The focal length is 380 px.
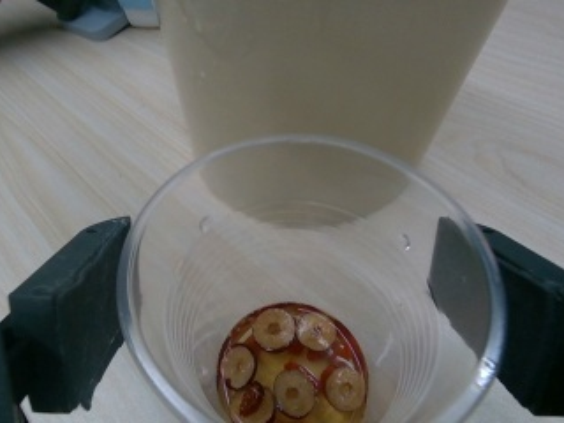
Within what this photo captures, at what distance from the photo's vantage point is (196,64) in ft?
0.436

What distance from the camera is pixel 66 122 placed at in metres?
0.250

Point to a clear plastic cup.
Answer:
[307,272]

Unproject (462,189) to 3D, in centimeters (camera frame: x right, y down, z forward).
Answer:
(9.5, -1.2, 21.2)

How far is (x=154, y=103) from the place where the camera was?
26.2 centimetres

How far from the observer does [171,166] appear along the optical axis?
222 millimetres

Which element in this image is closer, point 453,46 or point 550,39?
point 453,46

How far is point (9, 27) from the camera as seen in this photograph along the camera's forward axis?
34.3cm

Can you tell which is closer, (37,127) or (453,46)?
(453,46)

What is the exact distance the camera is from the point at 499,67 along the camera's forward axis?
0.936 ft

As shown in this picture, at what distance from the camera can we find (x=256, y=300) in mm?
162

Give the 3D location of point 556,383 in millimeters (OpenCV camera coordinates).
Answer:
(46, 29, 68)

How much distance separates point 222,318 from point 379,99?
0.104m

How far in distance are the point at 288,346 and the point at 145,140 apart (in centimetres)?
18.0

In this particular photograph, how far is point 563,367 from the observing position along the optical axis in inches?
2.67

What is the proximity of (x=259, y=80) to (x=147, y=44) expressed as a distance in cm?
23.4

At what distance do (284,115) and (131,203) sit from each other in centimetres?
10.8
